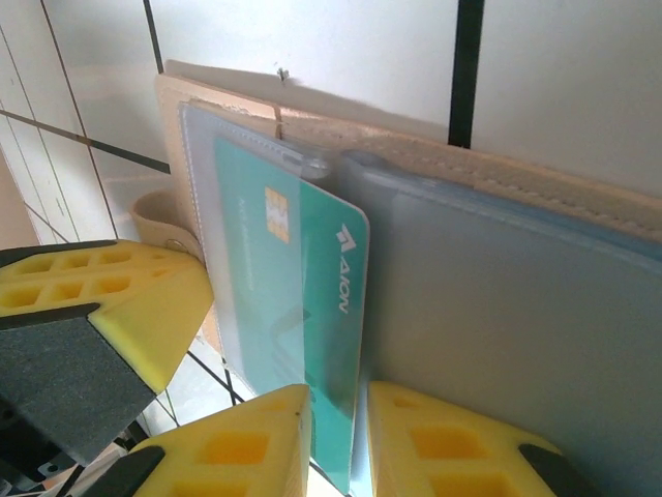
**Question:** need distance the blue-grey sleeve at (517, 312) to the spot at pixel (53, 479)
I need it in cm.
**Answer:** Roughly 16.5 centimetres.

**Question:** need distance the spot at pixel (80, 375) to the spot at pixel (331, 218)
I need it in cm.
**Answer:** Roughly 8.9 centimetres.

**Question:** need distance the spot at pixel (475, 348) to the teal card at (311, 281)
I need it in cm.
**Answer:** Roughly 3.7 centimetres.

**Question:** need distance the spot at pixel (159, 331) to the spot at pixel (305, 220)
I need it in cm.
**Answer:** Roughly 6.8 centimetres.

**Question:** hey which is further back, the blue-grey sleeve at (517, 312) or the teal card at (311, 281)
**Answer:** The teal card.

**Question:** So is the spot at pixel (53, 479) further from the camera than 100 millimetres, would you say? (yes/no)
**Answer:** Yes.

